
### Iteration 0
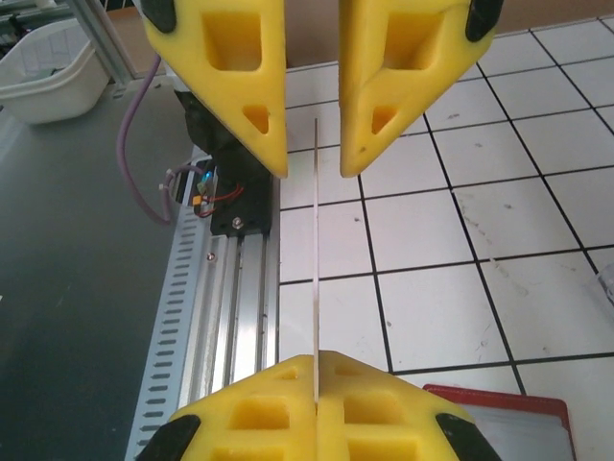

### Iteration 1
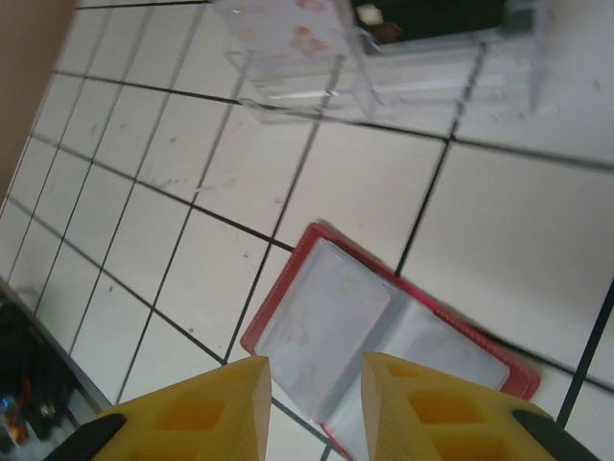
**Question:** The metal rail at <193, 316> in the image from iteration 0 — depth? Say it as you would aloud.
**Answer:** thirty-nine centimetres


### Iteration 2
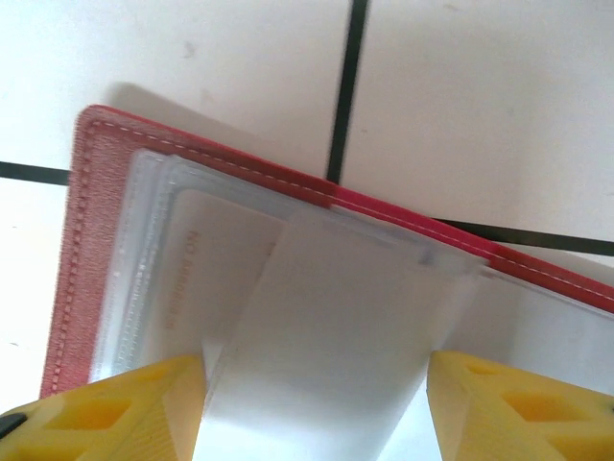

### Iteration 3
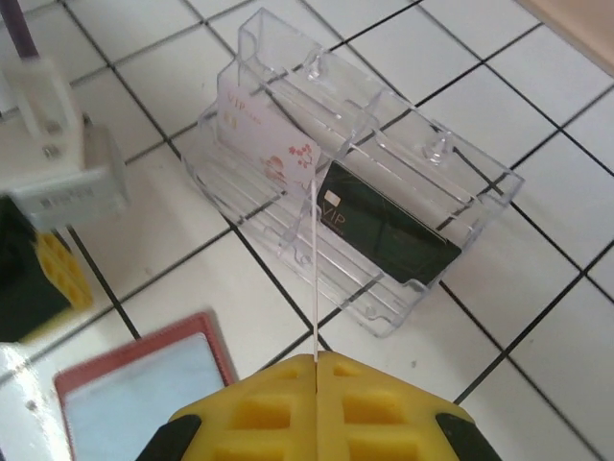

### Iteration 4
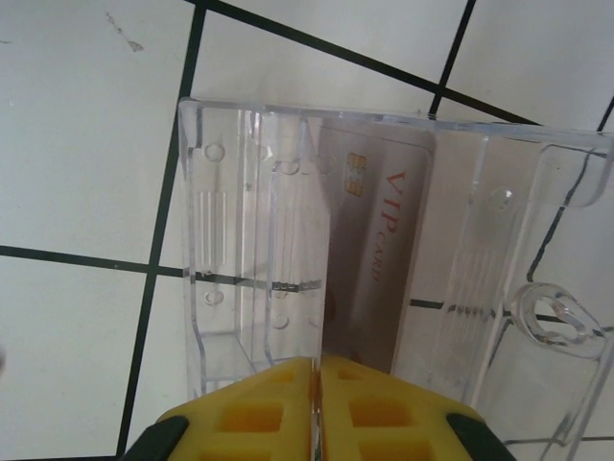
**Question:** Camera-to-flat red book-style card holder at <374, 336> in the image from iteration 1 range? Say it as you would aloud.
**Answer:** twenty-two centimetres

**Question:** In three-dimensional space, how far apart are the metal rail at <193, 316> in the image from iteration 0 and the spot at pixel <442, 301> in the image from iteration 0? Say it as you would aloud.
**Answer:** twenty-five centimetres

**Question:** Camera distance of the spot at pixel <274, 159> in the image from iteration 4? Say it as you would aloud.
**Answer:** fifteen centimetres

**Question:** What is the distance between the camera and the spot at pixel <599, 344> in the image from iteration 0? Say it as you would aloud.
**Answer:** thirty-one centimetres

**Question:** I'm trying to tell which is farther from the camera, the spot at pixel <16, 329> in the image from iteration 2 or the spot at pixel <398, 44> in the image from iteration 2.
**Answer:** the spot at pixel <16, 329> in the image from iteration 2

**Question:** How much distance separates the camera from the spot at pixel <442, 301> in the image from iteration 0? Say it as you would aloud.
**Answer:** thirty-five centimetres

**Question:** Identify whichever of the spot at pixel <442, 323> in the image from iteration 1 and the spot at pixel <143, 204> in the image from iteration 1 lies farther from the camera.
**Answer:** the spot at pixel <143, 204> in the image from iteration 1

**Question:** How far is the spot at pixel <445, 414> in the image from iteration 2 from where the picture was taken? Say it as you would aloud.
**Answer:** eight centimetres

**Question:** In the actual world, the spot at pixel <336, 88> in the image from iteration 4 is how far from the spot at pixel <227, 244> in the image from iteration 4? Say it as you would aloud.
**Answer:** eight centimetres

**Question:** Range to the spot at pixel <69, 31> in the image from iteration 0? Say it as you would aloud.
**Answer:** sixty-six centimetres

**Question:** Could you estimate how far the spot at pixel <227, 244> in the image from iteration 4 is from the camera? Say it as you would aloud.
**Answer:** sixteen centimetres

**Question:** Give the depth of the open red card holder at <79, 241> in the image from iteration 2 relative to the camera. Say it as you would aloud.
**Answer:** nine centimetres

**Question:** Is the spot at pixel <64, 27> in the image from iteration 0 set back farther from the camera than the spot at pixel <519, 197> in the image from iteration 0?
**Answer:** yes

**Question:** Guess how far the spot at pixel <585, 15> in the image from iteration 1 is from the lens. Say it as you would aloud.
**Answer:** twenty centimetres

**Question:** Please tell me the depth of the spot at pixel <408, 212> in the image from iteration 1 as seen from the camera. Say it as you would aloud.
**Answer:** twenty-three centimetres

